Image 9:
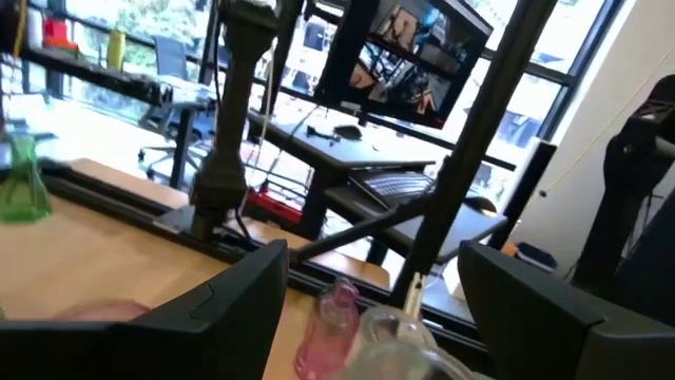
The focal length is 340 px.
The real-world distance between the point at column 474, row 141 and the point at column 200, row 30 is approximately 134.1in.
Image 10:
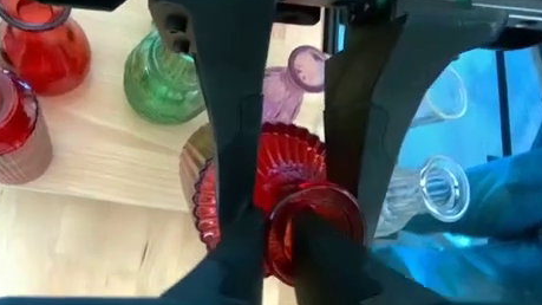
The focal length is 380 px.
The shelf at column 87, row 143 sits 12.1in from the camera.
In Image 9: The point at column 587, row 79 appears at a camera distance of 110.5in.
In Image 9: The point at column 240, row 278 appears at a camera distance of 3.0in.
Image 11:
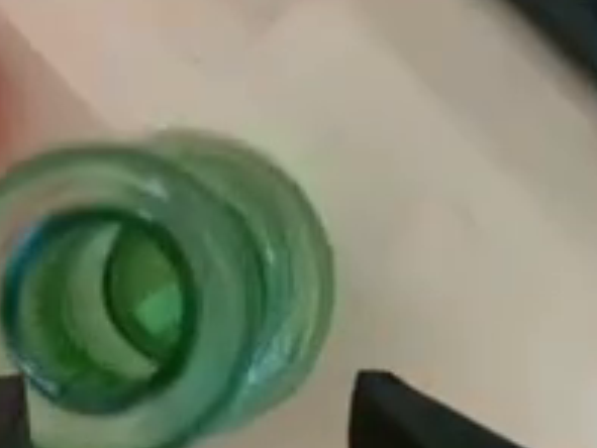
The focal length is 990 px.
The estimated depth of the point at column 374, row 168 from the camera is 11.2in.
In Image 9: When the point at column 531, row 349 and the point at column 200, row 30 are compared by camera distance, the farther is the point at column 200, row 30.
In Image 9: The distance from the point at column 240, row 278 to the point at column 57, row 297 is 19.3in.
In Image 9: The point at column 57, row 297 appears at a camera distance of 16.5in.
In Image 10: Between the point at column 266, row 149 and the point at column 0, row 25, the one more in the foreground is the point at column 266, row 149.
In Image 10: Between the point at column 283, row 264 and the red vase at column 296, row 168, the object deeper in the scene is the red vase at column 296, row 168.
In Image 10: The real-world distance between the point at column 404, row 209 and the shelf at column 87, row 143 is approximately 10.5in.
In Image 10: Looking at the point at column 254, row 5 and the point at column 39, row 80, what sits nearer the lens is the point at column 254, row 5.
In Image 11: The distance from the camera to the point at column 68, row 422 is 5.9in.
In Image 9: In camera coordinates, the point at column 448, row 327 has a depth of 23.8in.
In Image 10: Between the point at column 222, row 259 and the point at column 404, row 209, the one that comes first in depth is the point at column 222, row 259.
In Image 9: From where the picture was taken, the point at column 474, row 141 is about 18.0in away.
